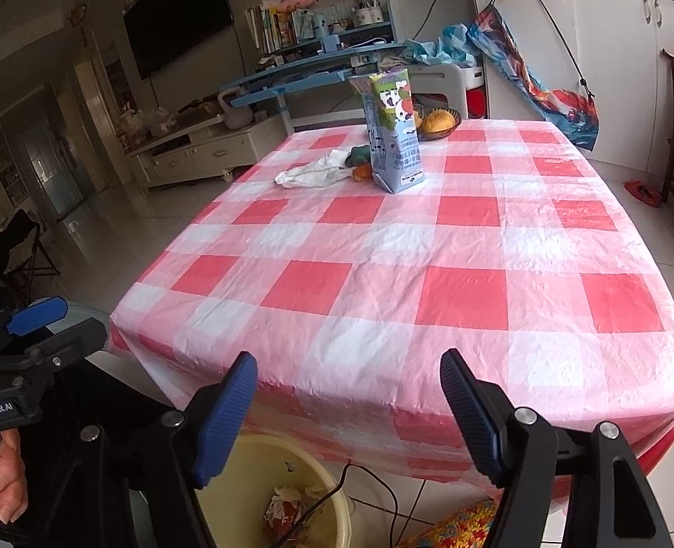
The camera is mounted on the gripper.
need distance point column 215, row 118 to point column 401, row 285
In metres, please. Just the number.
1.79

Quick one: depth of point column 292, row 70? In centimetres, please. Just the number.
106

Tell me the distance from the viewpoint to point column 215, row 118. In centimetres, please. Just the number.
155

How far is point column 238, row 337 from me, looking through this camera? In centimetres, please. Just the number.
21

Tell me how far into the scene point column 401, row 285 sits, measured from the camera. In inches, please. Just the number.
8

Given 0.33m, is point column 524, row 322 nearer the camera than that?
Yep.

